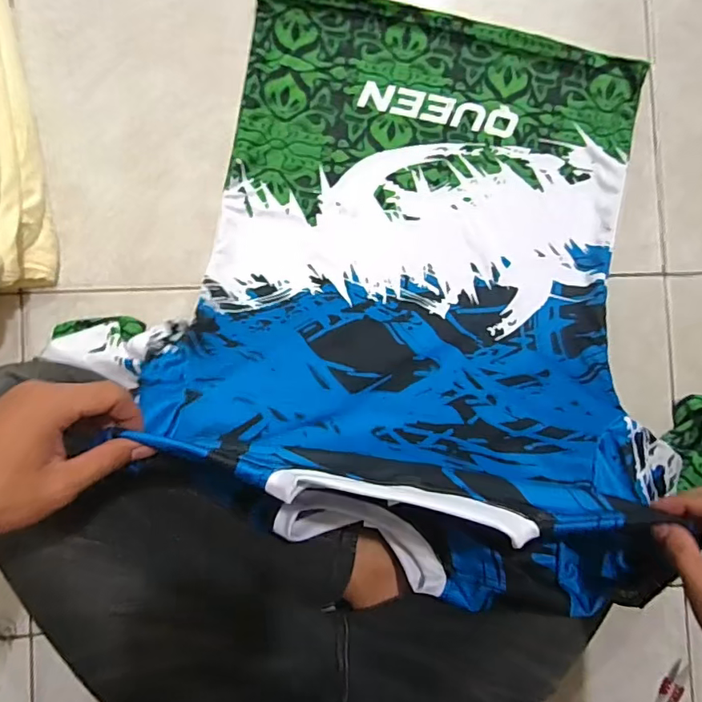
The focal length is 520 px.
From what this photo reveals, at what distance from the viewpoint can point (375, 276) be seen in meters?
0.653

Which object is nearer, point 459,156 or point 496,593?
point 496,593

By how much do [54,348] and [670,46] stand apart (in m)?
0.859

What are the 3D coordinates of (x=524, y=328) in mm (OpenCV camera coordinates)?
(216, -26, 644)

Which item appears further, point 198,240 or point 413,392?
point 198,240

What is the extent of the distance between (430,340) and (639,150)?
375 millimetres

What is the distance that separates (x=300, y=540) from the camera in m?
0.468

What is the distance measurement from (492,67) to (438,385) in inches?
16.30

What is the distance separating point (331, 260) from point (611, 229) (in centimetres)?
35.1

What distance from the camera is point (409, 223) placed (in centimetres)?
66.4

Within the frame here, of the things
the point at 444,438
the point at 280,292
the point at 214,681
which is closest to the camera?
the point at 214,681

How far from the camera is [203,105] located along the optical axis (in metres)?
0.670

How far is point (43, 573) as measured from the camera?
0.427 m

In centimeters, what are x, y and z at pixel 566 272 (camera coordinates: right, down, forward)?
(27.4, -9.7, 66.3)

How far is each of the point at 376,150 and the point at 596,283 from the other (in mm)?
316

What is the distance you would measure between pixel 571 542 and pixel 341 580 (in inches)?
8.87

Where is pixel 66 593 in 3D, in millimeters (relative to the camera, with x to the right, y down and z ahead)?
(-241, 206, 429)

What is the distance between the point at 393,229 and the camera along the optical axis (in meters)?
0.661

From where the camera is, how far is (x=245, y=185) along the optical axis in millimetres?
651

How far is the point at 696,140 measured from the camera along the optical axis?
2.301 ft

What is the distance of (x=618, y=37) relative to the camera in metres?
0.718

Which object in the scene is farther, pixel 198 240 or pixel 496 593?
pixel 198 240

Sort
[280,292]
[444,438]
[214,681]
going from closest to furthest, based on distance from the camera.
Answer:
[214,681]
[444,438]
[280,292]
